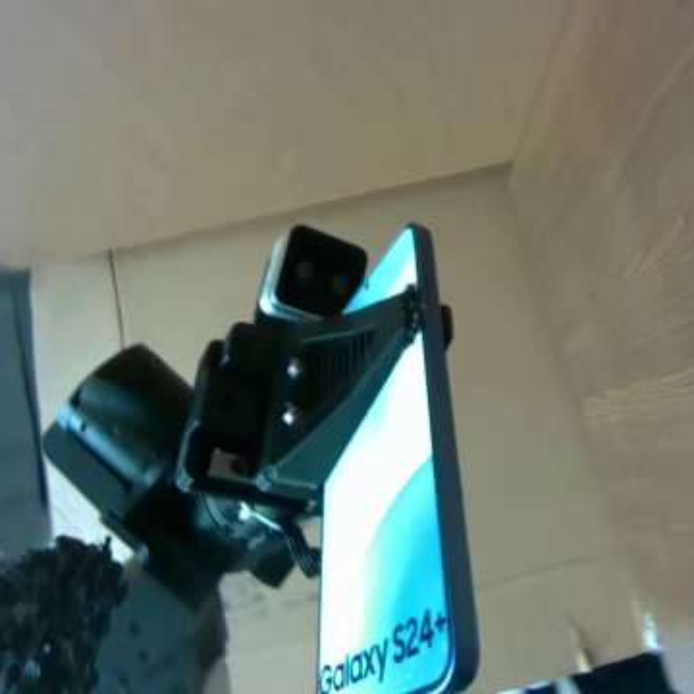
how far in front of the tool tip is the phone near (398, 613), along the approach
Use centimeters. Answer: around 4.7 centimeters
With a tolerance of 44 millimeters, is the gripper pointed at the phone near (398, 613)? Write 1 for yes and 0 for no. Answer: 0
